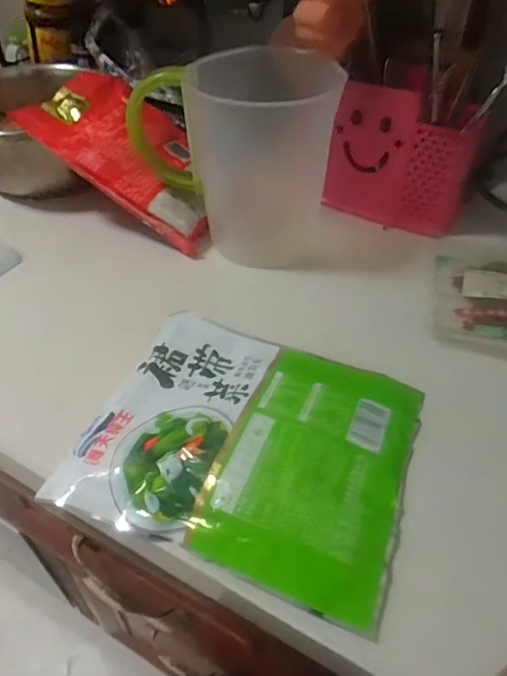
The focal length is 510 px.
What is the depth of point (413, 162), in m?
0.475
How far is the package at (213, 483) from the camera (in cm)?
34.1
